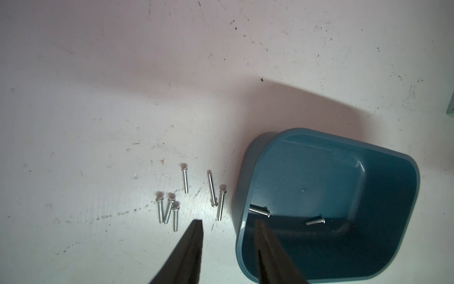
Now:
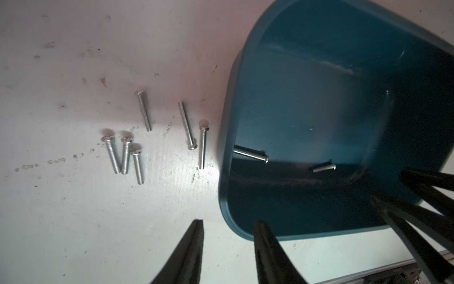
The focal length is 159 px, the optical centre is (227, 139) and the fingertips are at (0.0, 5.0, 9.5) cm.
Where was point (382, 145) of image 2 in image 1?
[362, 204]
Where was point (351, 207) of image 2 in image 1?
[339, 258]
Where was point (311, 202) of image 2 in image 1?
[305, 251]
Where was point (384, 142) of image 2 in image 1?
[363, 202]
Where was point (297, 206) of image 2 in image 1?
[293, 255]
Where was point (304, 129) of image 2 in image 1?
[298, 191]
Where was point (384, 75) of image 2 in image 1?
[357, 153]
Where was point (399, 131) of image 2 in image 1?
[375, 194]
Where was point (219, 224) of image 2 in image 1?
[229, 267]
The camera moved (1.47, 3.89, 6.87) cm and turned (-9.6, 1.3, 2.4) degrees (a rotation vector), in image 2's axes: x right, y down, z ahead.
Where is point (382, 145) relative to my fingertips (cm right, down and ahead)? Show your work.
Same point in image 1: (362, 204)
Lens distortion: small
Corrected for the turn = (362, 204) rotated by (9.6, -1.3, -2.4) degrees = (352, 169)
Disparity in x = 352 - 382 = -30 px
Pixels from centre = 352 - 227 = 125 px
Depth = (focal length · move right - pixels from centre · move ahead) / disparity = (159 · 1.47 - 125 · 6.87) / (-30) = (233.73 - 858.75) / (-30) = -625.02 / (-30) = 20.8 cm
Right of the camera ≈ 20.5 cm
Down from the camera ≈ 0.7 cm
Offset = (right, down, depth) - fingertips = (20.5, 0.7, 20.8) - (0.0, 5.0, 9.5) = (20.5, -4.3, 11.3) cm
Would closing now pinch that exact spot? no
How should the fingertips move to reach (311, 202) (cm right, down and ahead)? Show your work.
Same point in image 1: (305, 251)
Lens distortion: small, but non-square pixels can throw off triangulation
Estimated depth ≈ 19.4 cm
Right of the camera ≈ 10.3 cm
Down from the camera ≈ 7.1 cm
Offset = (right, down, depth) - fingertips = (10.3, 7.1, 19.4) - (0.0, 5.0, 9.5) = (10.3, 2.1, 9.9) cm
Would closing now pinch that exact spot? no
